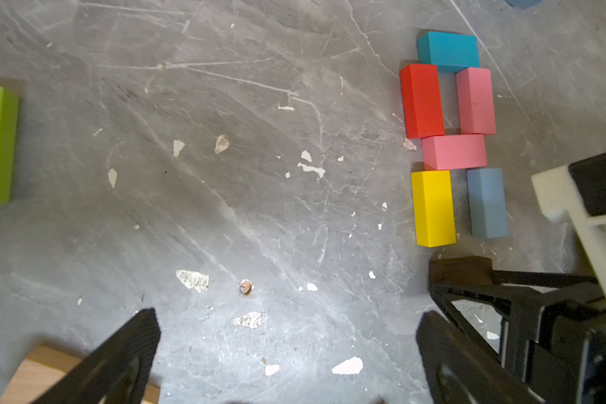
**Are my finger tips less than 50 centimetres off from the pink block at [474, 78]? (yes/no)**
Yes.

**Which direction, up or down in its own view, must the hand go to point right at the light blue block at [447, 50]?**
Up.

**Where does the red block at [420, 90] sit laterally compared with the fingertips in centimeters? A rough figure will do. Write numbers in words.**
Right by twelve centimetres.

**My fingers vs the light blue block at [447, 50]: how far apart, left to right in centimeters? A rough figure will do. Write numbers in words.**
Right by fifteen centimetres.

